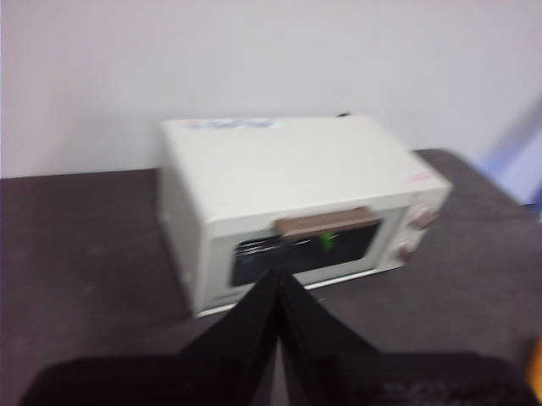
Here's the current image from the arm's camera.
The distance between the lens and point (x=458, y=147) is 116.1 cm.
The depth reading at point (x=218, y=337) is 8.5 cm.
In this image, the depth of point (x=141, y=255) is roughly 60.1 cm.
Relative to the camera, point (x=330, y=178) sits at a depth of 49.7 cm.
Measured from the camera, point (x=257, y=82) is 74.4 cm away.
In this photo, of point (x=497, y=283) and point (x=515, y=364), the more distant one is point (x=497, y=283).
